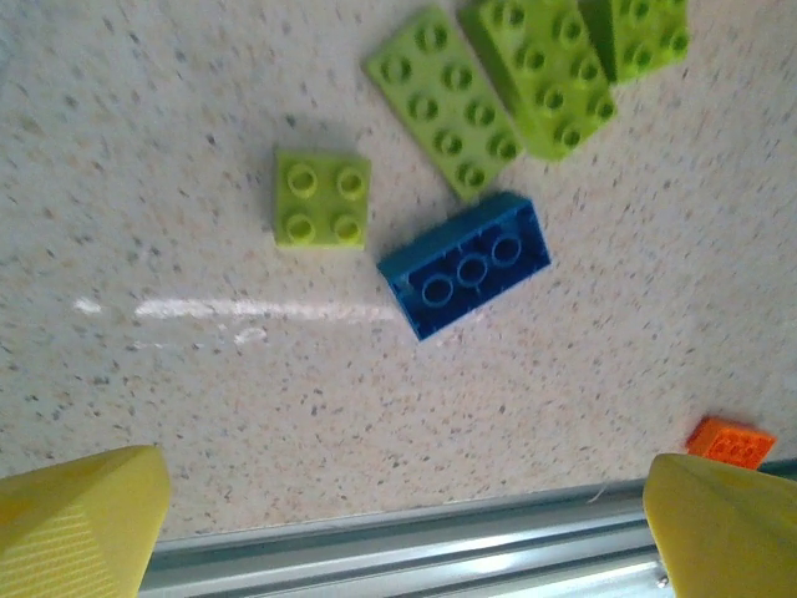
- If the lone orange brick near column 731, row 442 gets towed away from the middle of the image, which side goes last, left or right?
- Left
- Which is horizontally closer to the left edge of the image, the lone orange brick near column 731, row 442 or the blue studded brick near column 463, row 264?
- The blue studded brick
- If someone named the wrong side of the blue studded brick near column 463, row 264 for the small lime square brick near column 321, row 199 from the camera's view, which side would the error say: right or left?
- Right
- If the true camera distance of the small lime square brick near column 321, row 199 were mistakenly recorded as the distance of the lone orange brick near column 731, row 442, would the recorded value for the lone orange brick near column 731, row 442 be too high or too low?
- Too low
